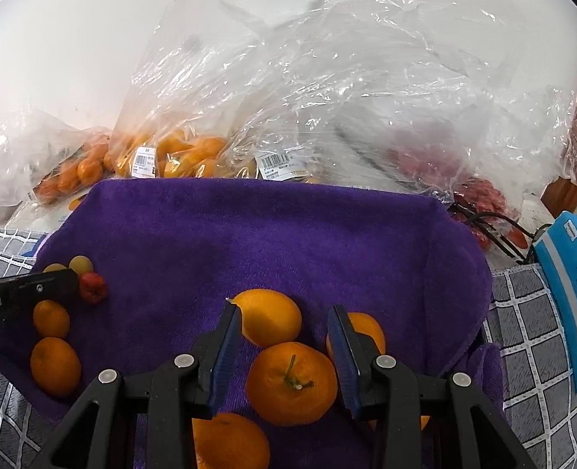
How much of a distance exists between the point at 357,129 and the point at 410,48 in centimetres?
7.8

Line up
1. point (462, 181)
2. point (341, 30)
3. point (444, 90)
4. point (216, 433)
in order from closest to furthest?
point (216, 433) < point (444, 90) < point (341, 30) < point (462, 181)

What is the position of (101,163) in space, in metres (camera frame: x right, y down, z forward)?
(-0.267, -0.106, 0.294)

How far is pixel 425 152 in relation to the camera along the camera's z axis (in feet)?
0.583

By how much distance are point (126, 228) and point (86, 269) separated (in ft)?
0.190

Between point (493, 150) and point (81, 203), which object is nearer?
point (81, 203)

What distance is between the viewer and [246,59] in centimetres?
22.1

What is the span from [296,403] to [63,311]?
17.2 cm

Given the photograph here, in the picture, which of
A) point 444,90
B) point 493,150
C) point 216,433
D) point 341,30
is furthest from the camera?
point 493,150

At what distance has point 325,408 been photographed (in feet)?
0.314

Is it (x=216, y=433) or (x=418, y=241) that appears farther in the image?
(x=418, y=241)

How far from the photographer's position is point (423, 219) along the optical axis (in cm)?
18.3

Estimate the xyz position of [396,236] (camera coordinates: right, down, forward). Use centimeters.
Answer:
(8.3, 0.1, 19.0)

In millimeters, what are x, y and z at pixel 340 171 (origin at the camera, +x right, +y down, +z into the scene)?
(42, -51, 204)

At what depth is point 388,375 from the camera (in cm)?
6.7

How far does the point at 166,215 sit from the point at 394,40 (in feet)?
0.760

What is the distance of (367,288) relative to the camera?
0.170m

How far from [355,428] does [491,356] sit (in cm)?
8.2

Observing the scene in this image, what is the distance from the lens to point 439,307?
142 mm

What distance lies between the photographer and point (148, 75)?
0.218m

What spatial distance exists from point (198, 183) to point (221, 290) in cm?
9.3

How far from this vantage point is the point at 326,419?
0.110 m

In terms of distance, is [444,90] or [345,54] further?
[345,54]
